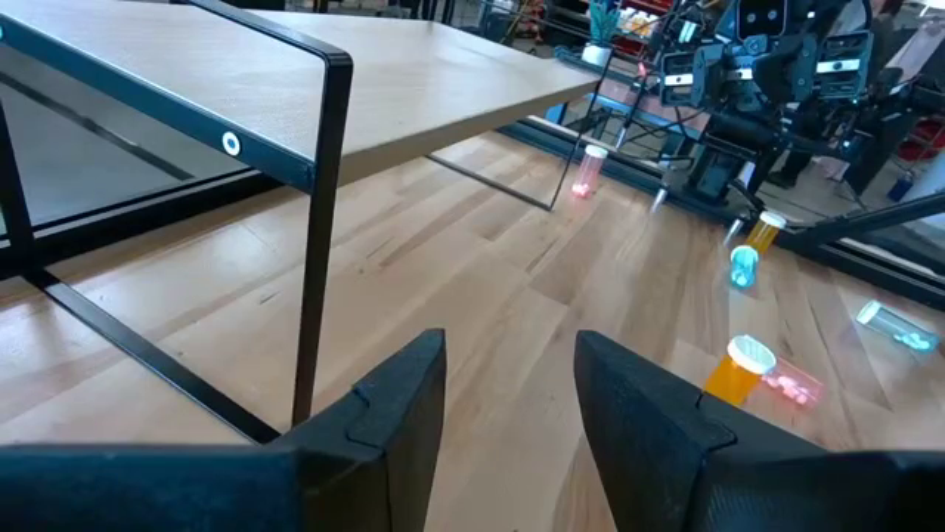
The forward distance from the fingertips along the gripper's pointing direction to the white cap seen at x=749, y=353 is 15 cm.
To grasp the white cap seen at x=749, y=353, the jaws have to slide right.
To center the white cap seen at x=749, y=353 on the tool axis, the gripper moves 15 cm right and 9 cm down.
